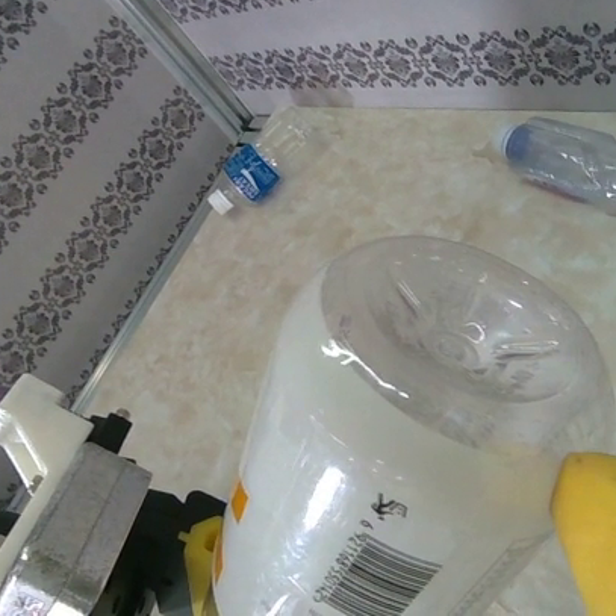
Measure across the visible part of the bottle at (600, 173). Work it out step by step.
Actual size ≈ 6.2 cm
Edges: (593, 203), (611, 137)
Size in pixels = sqrt((611 - 593)^2 + (203 - 137)^2) = 68 px
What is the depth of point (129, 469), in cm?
17.7
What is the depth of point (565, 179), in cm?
53.8
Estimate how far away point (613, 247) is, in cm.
49.1
